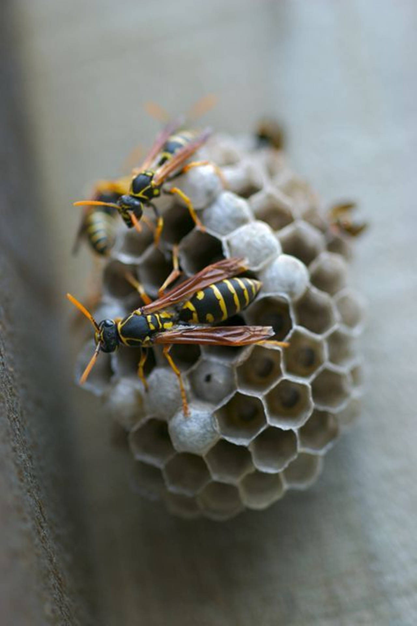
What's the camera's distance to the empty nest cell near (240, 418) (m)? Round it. About 0.10m
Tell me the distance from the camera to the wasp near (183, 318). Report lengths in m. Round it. About 0.09m
